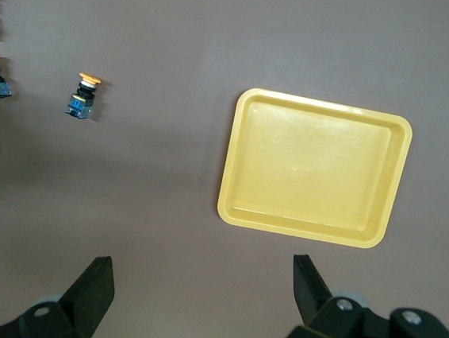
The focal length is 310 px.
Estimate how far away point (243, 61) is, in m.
0.58
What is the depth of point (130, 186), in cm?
61.4
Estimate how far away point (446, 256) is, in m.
0.63
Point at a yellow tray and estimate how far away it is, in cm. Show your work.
Position in the image: (312, 171)
Edge pixels: (228, 153), (398, 185)
Apparent size = sqrt((398 - 228)^2 + (185 - 153)^2) = 173 px
Real size ≈ 33.3 cm
Distance = focal length * real size / apparent size = 310 * 33.3 / 173 = 59.7 cm
